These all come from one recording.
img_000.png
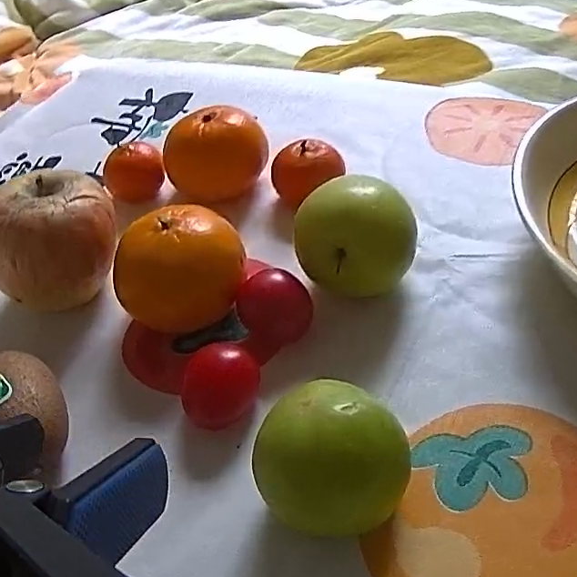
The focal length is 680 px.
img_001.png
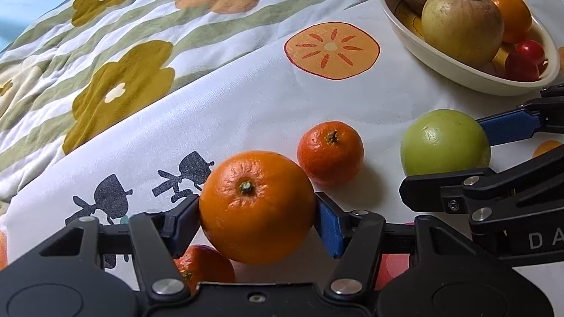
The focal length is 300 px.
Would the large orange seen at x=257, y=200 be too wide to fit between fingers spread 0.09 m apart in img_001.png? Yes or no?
No
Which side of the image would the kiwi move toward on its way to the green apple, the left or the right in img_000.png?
Right
